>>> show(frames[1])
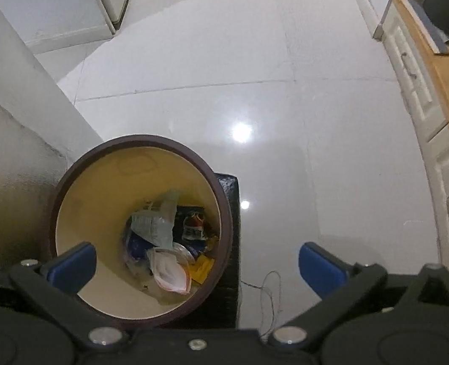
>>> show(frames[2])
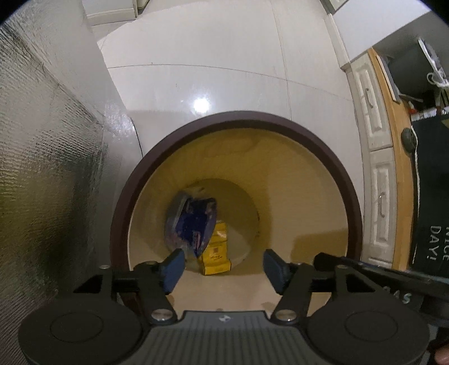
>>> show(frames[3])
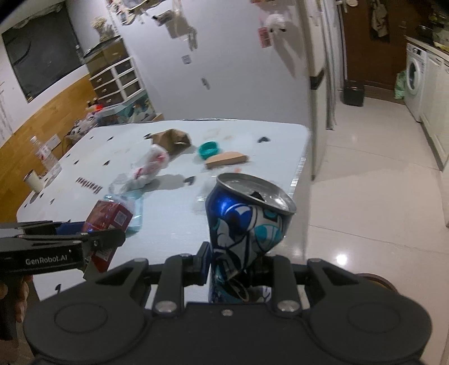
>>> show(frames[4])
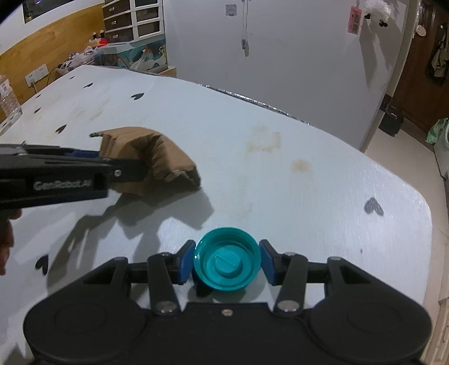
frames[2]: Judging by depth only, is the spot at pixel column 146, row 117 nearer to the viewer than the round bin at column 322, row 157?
no
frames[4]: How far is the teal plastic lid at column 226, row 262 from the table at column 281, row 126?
Roughly 209 mm.
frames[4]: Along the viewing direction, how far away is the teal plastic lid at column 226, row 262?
I'd say 132 mm.
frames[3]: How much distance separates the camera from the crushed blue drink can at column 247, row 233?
96 mm.
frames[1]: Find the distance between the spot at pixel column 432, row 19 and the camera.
Depth: 744 mm.
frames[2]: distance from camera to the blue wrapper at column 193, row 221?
Close to 382 mm.
